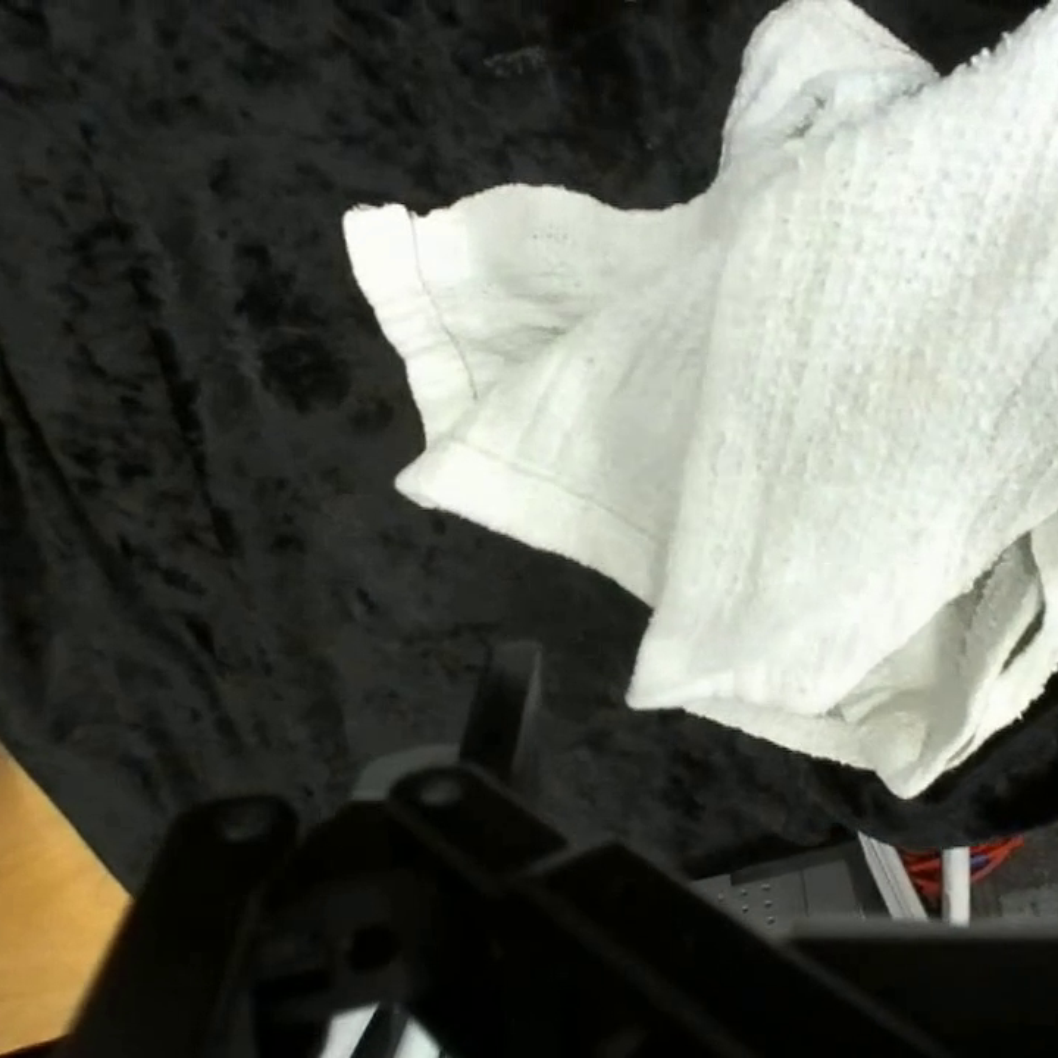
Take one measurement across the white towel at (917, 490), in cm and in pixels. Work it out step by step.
True size: about 15.7 cm
Edges: (733, 105), (1023, 709)
Size in the image = sqrt((1023 - 733)^2 + (709 - 105)^2) = 670 px
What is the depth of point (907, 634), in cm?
25.3
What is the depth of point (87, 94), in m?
0.253
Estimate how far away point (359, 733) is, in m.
0.313
